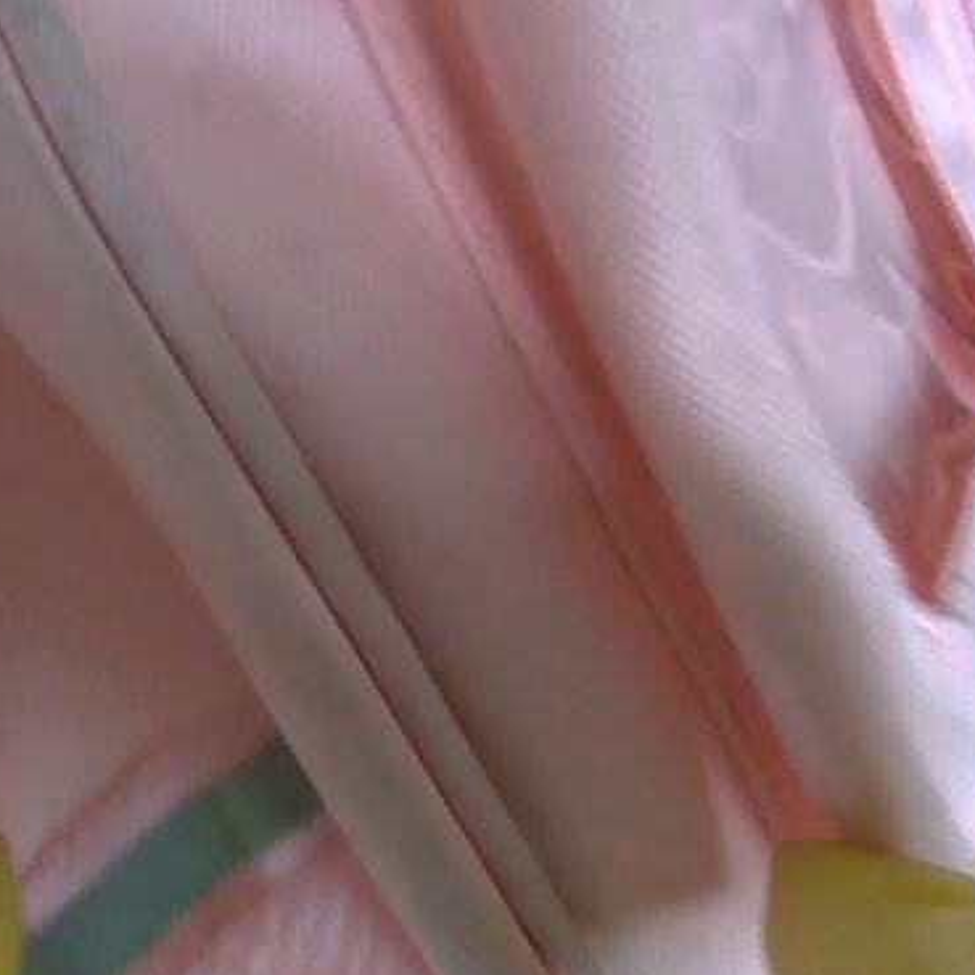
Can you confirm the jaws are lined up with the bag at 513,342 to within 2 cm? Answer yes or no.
No
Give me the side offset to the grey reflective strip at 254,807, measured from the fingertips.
Left 1.3 cm
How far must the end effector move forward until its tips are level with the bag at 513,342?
2.5 cm
